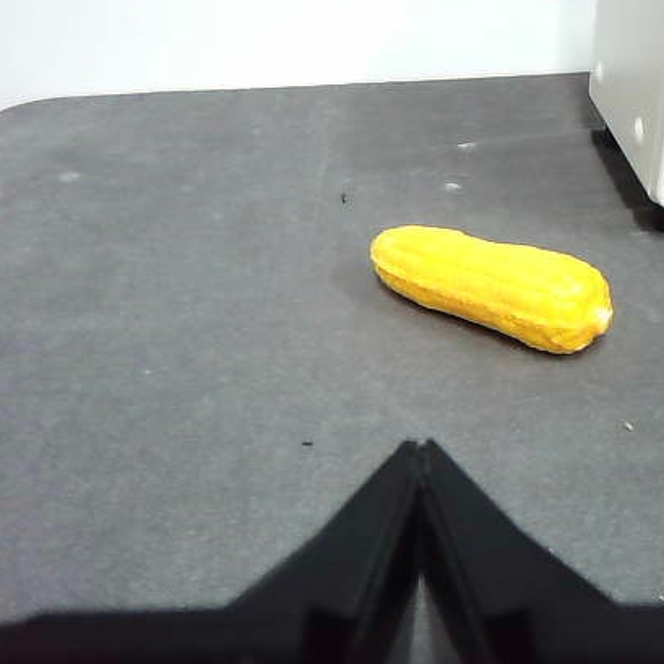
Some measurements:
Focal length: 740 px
Q: lateral offset of the yellow-orange ribbed vegetable from the end effector's fingertips.
=> 5.5 cm to the right, more or less.
What distance is the yellow-orange ribbed vegetable from the camera at?
=> I'd estimate 32.7 cm.
